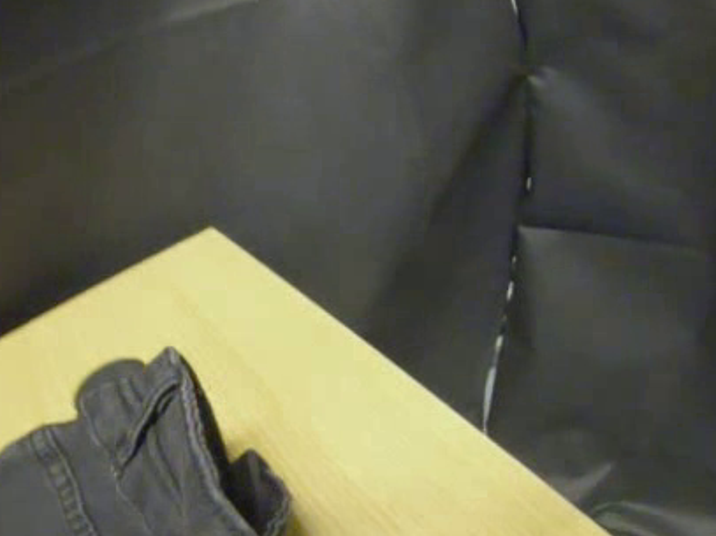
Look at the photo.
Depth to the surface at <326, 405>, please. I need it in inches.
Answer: 10
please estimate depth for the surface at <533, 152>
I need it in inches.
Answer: 25
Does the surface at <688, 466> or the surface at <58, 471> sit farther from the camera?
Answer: surface at <688, 466>
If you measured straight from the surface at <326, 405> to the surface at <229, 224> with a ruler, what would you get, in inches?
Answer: 11
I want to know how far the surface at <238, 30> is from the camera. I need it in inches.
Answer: 17
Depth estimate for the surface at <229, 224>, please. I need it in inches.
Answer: 20
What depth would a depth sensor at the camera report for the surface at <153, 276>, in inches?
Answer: 16
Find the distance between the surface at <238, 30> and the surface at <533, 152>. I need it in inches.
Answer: 15
